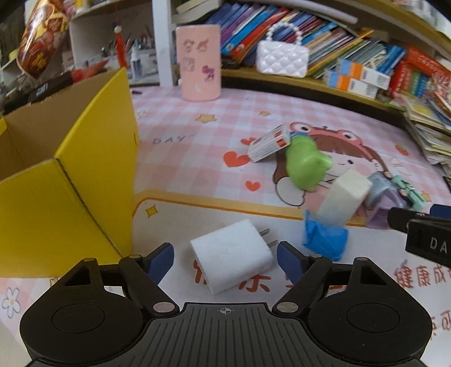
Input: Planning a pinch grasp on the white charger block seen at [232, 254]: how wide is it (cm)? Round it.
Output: 5 centimetres.
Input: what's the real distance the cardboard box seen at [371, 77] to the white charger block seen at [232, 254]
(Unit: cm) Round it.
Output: 54 centimetres.
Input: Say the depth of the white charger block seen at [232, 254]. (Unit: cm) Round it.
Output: 15 centimetres.
